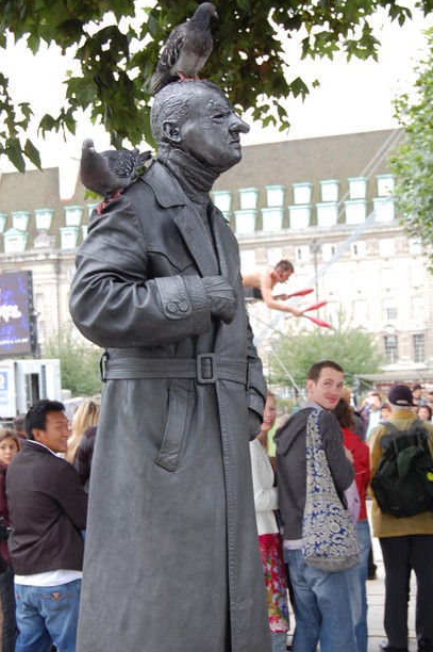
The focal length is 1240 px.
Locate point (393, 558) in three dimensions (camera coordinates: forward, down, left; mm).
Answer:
(9440, 1767, -1342)

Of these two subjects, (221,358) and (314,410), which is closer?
(221,358)

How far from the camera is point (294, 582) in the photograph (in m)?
7.00

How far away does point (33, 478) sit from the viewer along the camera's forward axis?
7.10 m

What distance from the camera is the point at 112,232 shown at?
3485mm

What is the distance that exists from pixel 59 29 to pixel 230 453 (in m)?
5.51

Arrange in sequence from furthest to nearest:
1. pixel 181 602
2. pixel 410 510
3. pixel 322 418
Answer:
pixel 410 510 → pixel 322 418 → pixel 181 602

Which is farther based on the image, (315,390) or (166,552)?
(315,390)

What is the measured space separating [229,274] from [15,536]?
388cm

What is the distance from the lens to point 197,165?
369 centimetres

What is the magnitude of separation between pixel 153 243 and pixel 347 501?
4100 millimetres

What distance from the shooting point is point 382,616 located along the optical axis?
11175mm

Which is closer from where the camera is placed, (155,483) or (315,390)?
(155,483)

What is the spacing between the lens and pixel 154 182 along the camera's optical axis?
361 centimetres

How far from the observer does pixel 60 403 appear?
768cm

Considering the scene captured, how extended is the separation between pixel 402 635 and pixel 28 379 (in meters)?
27.5

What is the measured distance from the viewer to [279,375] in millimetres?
78941

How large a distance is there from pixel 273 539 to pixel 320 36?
4899 mm

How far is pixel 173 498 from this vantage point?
3337 mm

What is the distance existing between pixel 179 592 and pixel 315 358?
76.3m

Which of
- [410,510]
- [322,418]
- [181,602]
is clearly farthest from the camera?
[410,510]

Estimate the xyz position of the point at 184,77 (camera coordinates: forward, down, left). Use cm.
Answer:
(374, -75, 10)

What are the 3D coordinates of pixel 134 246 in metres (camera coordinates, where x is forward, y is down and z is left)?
(3.48, -0.22, 0.23)
